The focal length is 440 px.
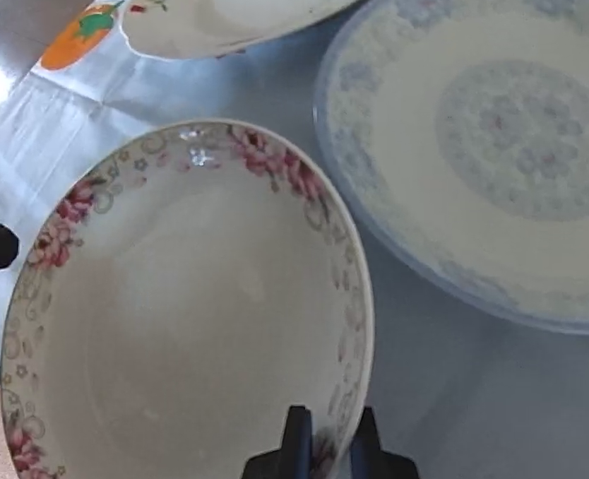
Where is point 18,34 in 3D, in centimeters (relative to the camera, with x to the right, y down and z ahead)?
(-198.3, -156.5, 239.8)

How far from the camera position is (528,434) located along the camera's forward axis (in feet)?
0.393

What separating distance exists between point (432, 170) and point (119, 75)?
214 millimetres

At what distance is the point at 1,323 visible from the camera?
0.694ft

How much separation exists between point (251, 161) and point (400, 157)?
2.27 inches

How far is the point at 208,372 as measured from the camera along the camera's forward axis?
154 mm

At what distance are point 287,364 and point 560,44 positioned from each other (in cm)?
19.2

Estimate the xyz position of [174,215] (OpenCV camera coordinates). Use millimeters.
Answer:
(-51, -11, 181)

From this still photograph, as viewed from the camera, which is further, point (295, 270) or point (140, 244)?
point (140, 244)

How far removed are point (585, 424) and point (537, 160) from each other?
0.337ft

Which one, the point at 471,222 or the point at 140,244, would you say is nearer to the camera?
the point at 471,222

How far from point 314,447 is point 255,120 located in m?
0.150

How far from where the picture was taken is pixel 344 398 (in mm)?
113

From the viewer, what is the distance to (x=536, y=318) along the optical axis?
0.348 feet

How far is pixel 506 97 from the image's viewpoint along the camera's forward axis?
0.545 feet

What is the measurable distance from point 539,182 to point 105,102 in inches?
9.71

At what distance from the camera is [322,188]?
0.134 metres

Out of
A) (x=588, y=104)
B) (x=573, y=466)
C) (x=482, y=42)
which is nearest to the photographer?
(x=573, y=466)

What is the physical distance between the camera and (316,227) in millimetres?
144

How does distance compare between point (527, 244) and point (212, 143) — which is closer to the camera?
point (527, 244)

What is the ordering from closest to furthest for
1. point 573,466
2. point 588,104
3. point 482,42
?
point 573,466, point 588,104, point 482,42

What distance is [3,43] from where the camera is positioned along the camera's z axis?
96.27 inches

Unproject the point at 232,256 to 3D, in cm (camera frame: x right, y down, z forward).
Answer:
(-2.4, 0.6, 16.5)
